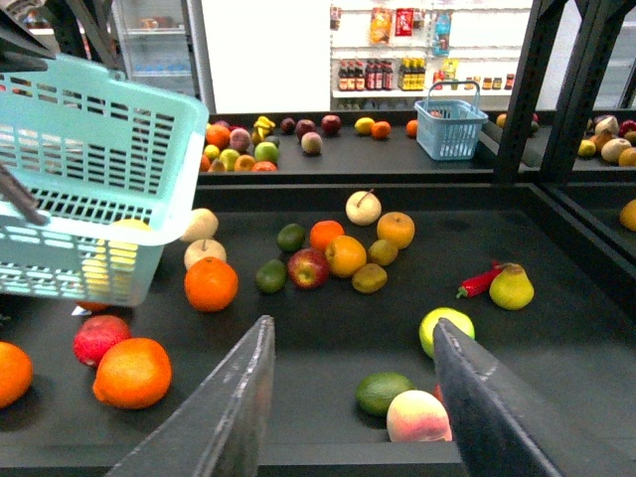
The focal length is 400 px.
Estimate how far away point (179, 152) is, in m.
0.606
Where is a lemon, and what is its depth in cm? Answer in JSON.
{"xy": [365, 123], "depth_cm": 172.3}
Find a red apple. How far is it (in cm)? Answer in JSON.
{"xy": [308, 265], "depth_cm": 75.2}
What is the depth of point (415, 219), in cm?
103.4
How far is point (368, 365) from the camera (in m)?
0.620
